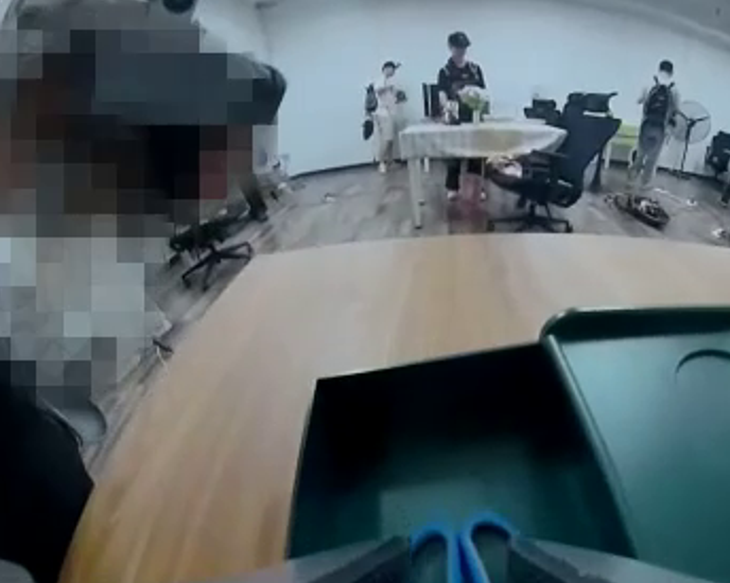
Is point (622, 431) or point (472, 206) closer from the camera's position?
point (622, 431)

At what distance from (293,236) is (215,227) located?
71.9cm

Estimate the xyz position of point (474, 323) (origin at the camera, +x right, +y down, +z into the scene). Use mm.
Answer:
(97, 26, 278)

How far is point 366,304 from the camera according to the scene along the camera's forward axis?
1.123 feet

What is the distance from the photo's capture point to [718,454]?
64mm

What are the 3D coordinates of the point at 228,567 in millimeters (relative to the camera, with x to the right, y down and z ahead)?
(-90, 147, 141)

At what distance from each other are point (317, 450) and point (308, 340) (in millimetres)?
162

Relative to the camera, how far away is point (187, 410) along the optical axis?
0.873 feet

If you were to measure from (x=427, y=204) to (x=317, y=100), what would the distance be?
3.26 metres

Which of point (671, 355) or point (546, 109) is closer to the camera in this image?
point (671, 355)

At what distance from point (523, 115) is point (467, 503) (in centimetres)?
539.2

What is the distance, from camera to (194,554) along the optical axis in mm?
152

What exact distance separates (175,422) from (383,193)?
391.5 cm

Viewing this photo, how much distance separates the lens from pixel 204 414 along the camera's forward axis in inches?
10.08

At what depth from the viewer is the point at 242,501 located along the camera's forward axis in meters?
0.18

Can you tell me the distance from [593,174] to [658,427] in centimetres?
478.3

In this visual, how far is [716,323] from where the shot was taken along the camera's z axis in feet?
0.38

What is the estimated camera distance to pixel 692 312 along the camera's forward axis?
121 mm

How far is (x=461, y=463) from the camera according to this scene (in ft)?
0.53

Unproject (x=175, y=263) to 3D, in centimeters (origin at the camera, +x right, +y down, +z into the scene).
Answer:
(-197.4, -35.6, 338.7)

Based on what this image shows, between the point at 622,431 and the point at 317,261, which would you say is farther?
the point at 317,261

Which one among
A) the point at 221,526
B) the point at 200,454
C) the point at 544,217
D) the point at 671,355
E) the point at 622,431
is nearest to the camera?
the point at 622,431

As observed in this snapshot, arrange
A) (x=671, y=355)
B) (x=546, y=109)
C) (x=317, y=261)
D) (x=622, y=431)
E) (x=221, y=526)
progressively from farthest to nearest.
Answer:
(x=546, y=109)
(x=317, y=261)
(x=221, y=526)
(x=671, y=355)
(x=622, y=431)
